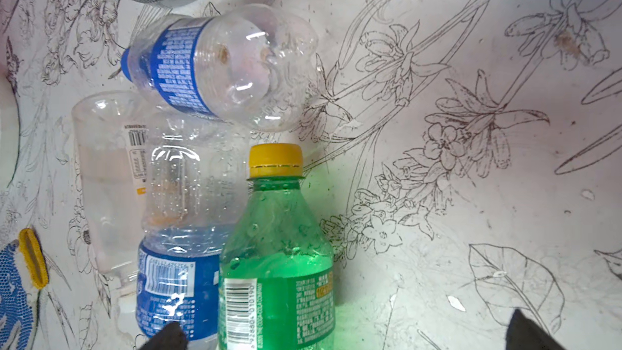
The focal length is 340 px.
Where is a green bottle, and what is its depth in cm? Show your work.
Position in the image: (277, 297)
Endpoints: (220, 300), (333, 300)
Apparent span = 333 − 220 = 113 px
True span ≈ 5.7 cm
Distance from the camera = focal length × true span / apparent span = 340 × 5.7 / 113 = 17.2 cm
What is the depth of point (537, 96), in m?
0.150
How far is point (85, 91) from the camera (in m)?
0.359
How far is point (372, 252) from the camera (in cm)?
19.2
